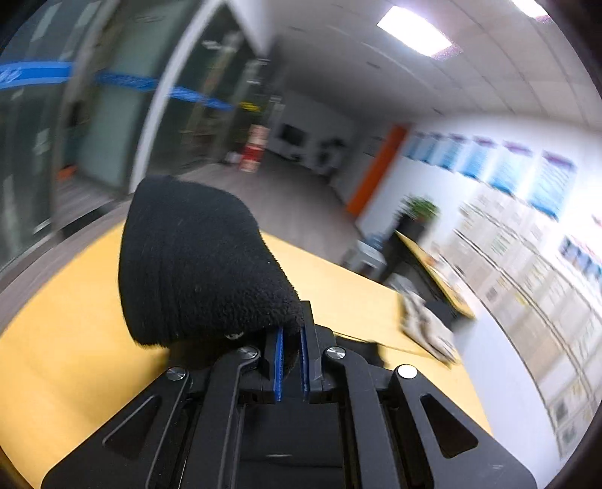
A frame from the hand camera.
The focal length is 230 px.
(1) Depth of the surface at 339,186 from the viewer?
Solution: 6.76 m
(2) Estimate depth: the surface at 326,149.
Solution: 6.63 m
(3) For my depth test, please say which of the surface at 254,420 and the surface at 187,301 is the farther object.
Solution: The surface at 254,420
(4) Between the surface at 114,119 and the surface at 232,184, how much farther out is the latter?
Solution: 2.09 m
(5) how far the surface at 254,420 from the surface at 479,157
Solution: 3.40 m
